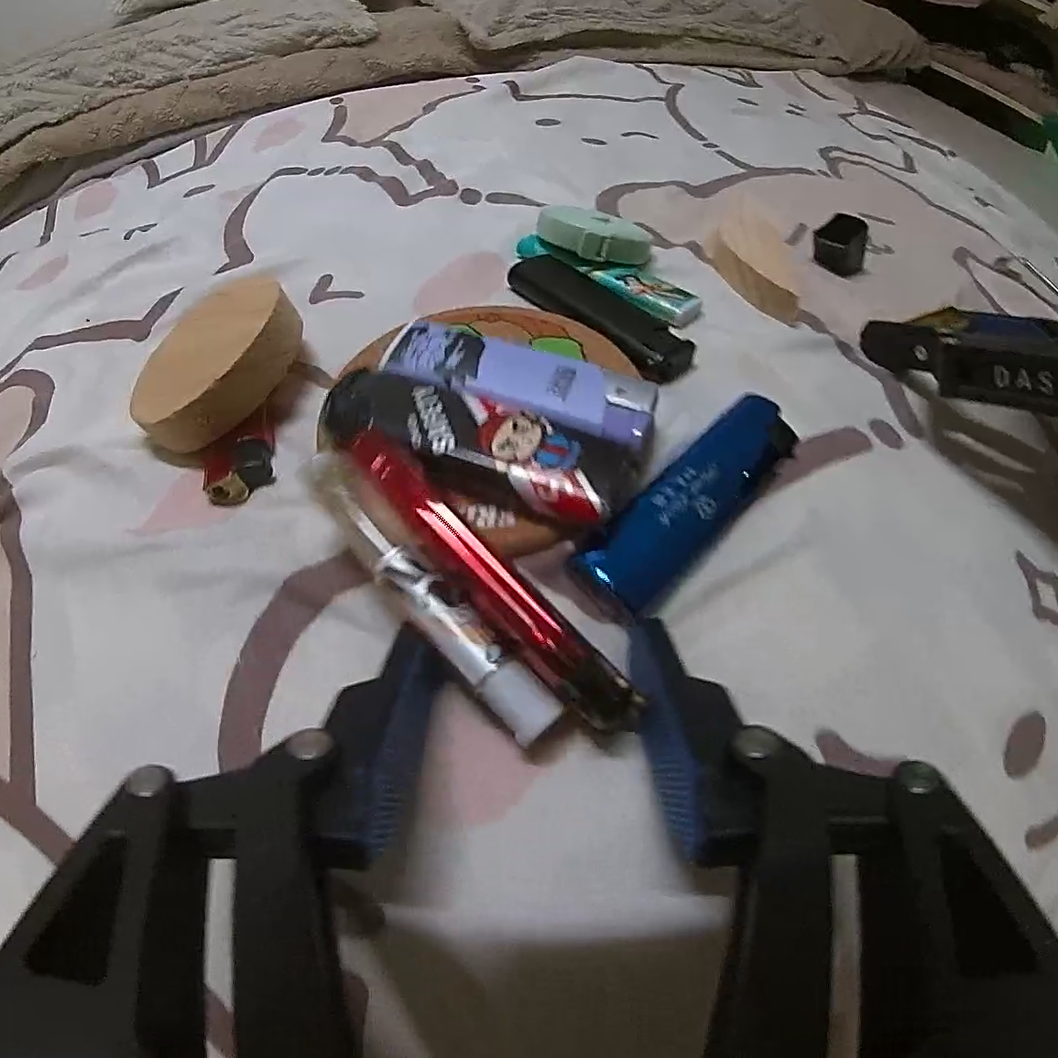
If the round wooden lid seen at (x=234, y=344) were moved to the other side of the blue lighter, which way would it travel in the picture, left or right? right
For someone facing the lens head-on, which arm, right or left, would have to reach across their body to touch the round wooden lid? left
